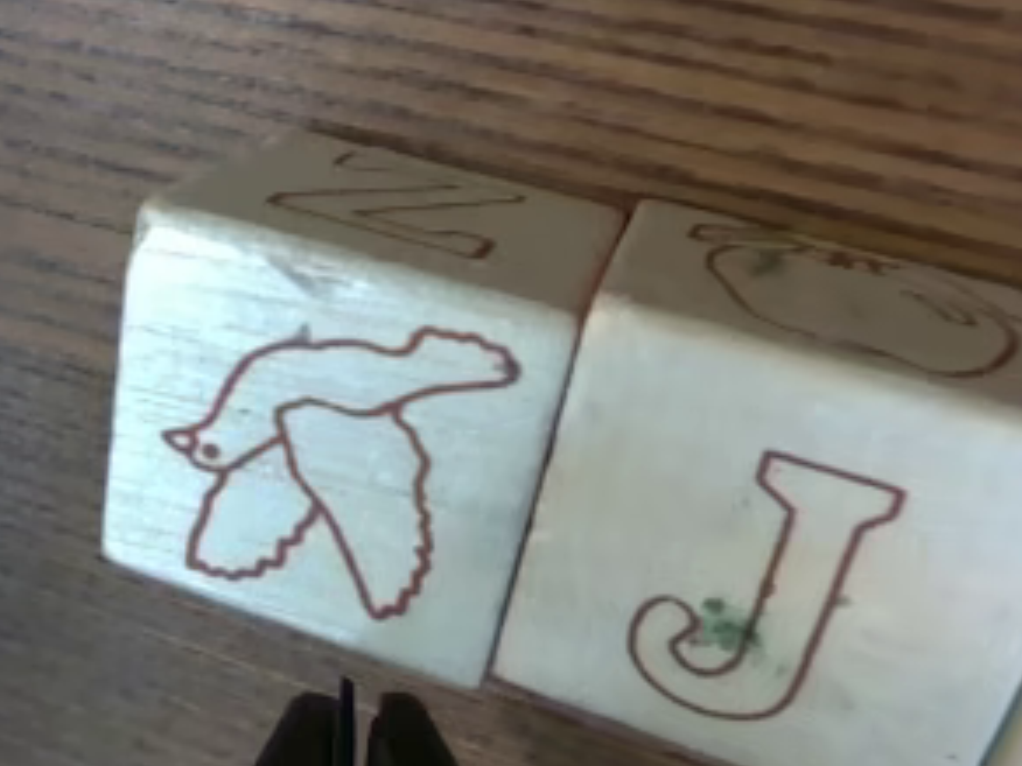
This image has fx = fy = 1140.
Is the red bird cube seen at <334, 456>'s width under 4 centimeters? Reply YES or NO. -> YES.
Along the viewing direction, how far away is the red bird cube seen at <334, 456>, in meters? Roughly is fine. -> 0.08 meters.
